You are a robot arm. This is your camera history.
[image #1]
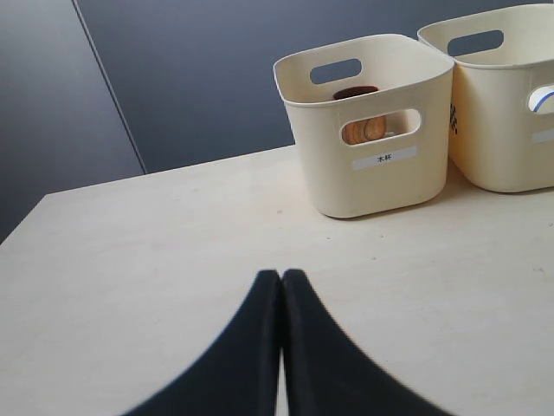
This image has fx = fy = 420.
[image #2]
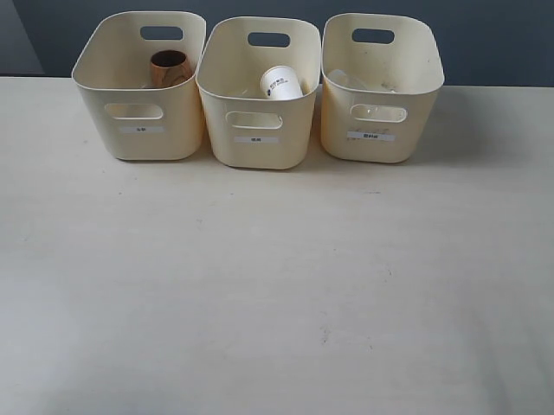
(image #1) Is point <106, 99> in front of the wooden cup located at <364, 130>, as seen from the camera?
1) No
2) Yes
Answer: 1)
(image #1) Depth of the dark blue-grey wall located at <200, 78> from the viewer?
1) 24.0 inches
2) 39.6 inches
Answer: 2)
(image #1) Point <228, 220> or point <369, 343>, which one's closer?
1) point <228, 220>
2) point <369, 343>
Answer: 2)
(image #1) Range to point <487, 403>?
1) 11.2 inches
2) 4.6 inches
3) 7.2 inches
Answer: 1)
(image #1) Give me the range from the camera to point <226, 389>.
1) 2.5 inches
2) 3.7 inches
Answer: 1)
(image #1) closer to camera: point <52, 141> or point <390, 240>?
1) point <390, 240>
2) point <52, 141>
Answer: 1)
